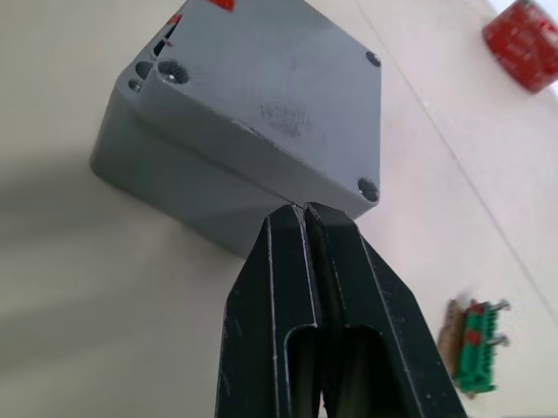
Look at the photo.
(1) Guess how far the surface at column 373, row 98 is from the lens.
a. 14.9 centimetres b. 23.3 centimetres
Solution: a
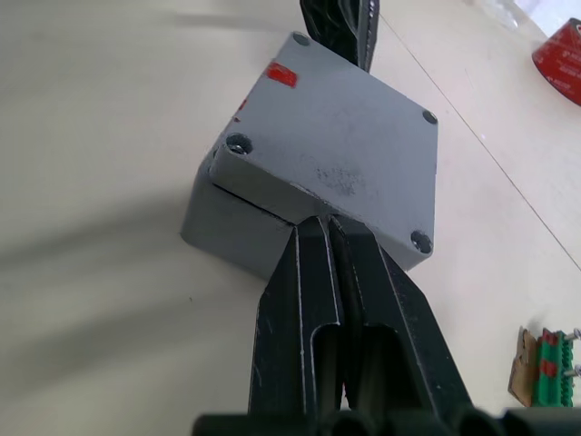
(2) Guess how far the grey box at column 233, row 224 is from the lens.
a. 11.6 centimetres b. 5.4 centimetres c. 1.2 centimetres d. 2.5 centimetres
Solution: a
